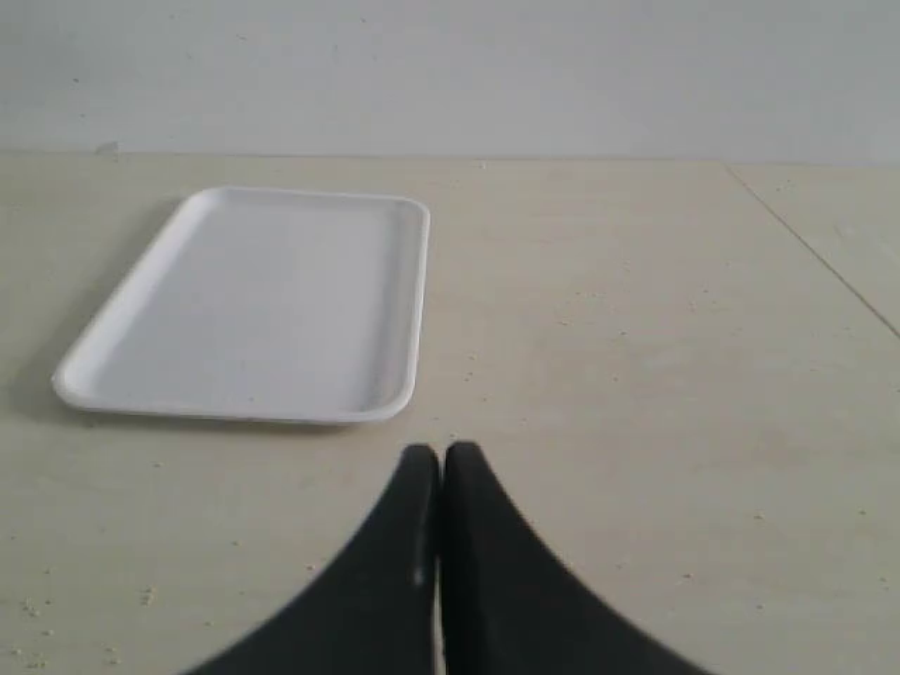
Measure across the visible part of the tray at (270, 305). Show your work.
Actual span: about 19.8 cm
Edge pixels: (112, 296), (421, 314)
Apparent span = sqrt((421 - 112)^2 + (314 - 296)^2) = 310 px
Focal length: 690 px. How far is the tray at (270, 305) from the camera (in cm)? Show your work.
Distance = focal length * actual span / apparent span = 690 * 19.8 / 310 = 44.1 cm
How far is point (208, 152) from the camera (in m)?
0.65
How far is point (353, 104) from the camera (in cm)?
62.8
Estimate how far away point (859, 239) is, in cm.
57.1
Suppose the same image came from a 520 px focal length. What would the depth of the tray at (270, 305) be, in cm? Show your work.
Distance = focal length * actual span / apparent span = 520 * 19.8 / 310 = 33.2 cm
